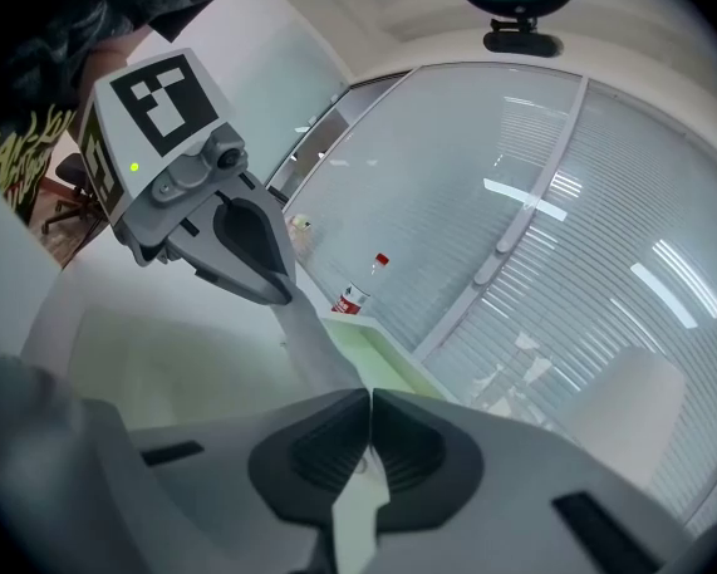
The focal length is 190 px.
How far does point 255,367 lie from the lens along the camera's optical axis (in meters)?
0.220

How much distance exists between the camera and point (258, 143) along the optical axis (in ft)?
4.459

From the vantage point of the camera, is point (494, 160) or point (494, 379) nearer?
point (494, 379)

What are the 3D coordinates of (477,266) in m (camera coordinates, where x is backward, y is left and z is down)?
(-0.417, -0.293, -0.053)

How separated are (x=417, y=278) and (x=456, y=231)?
6.64 inches

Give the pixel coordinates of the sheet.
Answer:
(352,531)

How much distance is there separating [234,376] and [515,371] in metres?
0.503

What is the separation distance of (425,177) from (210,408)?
0.754 meters

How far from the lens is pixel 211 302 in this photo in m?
0.264

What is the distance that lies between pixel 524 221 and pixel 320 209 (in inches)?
30.99

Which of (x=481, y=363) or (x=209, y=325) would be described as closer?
(x=209, y=325)

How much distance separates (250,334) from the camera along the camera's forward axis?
0.260 meters

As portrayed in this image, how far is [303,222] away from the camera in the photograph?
0.672m

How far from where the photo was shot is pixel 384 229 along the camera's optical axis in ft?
2.025

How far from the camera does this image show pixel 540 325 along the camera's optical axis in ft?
0.986

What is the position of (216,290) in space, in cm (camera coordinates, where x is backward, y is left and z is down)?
(-29.3, 24.9, 0.4)

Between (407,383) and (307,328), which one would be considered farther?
(407,383)

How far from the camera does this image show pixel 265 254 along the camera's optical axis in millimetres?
152
